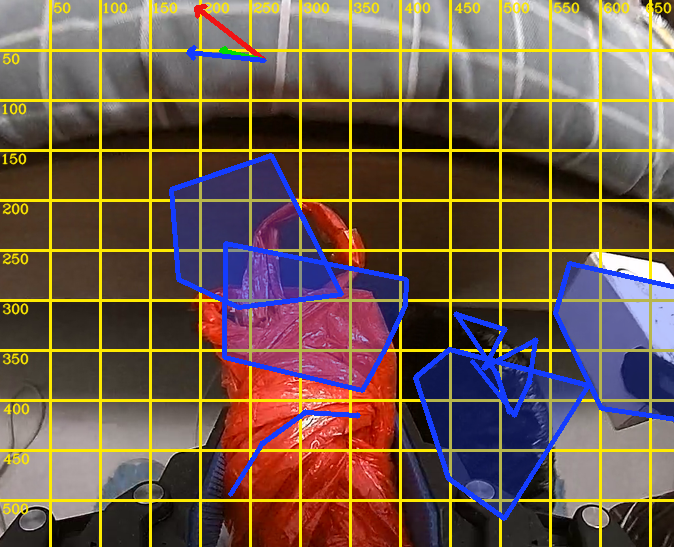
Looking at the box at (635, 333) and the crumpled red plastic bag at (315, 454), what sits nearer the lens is the crumpled red plastic bag.
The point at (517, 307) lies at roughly 36.7 cm from the camera.
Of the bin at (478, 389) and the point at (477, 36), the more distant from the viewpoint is the bin at (478, 389).
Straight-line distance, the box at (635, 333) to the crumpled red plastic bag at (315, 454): 13.3 cm.
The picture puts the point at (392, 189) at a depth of 21.5 cm.
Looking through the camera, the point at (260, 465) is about 8.0 cm away.
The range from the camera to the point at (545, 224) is 24.4 cm.
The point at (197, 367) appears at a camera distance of 52.9 cm.
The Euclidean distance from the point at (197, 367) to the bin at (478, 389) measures 37.4 cm.
